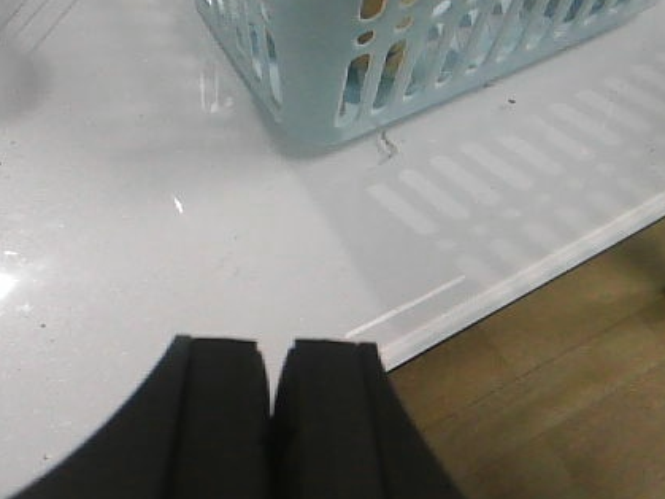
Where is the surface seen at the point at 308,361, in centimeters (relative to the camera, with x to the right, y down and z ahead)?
(-0.3, 1.5, 10.7)

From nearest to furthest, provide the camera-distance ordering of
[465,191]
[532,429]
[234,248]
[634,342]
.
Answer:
[234,248] < [465,191] < [532,429] < [634,342]

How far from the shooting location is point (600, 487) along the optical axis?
42.32 inches

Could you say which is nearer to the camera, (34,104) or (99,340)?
(99,340)

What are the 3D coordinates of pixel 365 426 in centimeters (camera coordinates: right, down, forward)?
(0.4, 2.1, 9.4)

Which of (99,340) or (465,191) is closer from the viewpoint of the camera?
(99,340)

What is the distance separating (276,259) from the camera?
1.234ft

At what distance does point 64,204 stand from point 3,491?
0.140 m

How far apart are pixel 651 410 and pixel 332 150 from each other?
0.888 m

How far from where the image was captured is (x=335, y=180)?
0.401 meters

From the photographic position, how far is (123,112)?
415 mm

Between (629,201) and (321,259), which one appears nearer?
(321,259)

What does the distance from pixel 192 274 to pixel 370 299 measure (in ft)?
0.280

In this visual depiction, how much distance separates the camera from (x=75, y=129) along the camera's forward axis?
40.7 centimetres

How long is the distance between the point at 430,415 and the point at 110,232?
31.71 inches

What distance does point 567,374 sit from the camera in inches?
45.24

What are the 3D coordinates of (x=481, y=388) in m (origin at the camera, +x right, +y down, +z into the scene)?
(0.209, 0.196, 1.130)

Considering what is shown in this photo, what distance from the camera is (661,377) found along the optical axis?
1.156m

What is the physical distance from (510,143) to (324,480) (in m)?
0.359

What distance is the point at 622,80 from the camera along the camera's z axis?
17.57 inches

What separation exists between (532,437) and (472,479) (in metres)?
0.105

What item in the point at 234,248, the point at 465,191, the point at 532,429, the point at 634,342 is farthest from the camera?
the point at 634,342

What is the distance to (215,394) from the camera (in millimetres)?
99
